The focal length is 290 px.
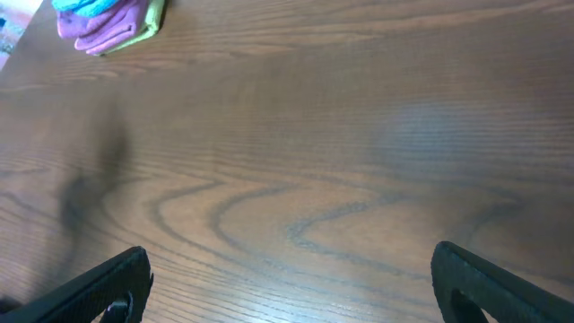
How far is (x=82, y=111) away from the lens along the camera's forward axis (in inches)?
20.21

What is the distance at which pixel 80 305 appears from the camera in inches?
2.68

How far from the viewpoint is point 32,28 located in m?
0.766

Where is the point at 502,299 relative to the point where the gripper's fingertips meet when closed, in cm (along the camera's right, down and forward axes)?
(4.7, -0.5, -3.3)

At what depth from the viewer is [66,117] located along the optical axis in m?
0.528

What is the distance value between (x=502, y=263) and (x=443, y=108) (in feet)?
0.443

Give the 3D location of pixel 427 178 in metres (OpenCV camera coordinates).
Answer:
(0.122, 0.015, 0.248)

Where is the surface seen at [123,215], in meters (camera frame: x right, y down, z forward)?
(-0.210, 0.072, 0.377)

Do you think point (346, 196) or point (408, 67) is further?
point (408, 67)

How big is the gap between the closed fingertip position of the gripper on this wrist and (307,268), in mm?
178

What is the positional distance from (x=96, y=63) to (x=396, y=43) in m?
0.548

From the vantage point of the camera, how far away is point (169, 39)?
488 millimetres

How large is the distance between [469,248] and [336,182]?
117 mm

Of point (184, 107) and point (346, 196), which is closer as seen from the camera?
point (346, 196)

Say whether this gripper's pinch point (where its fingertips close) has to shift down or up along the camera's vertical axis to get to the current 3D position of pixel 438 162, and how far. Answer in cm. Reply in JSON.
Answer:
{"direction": "up", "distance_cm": 3.3}

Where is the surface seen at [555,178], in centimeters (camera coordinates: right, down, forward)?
(20.0, 1.3, 21.3)

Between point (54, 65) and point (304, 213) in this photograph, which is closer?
point (304, 213)

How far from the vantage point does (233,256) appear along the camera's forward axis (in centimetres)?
29.3

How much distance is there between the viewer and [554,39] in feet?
0.812

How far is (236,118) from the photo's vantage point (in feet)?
1.181

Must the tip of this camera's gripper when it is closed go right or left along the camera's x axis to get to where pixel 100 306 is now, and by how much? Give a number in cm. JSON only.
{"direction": "left", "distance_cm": 4.8}

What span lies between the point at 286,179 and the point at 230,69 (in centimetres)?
19.0

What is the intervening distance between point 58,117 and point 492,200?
673mm

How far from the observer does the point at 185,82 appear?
16.79 inches

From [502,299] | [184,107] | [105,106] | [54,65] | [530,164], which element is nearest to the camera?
[502,299]

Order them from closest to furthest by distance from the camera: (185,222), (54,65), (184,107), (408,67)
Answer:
(408,67) → (185,222) → (184,107) → (54,65)

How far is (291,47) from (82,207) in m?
0.372
